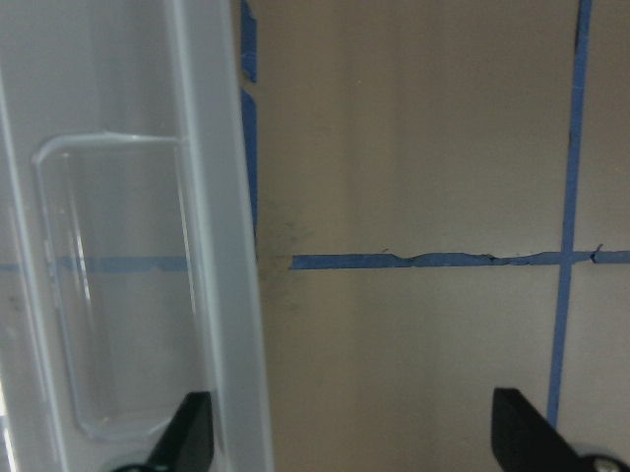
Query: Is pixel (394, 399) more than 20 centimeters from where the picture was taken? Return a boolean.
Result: true
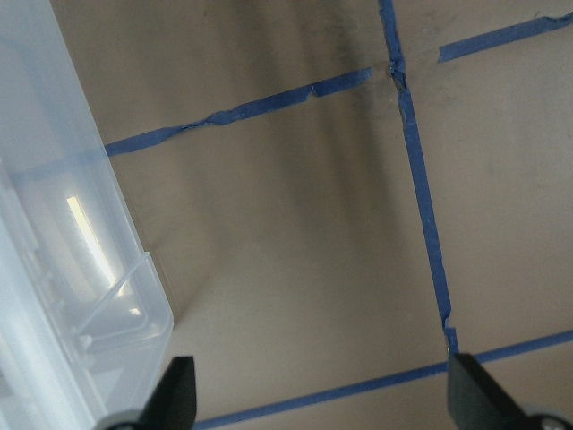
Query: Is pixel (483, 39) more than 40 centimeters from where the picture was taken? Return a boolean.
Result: false
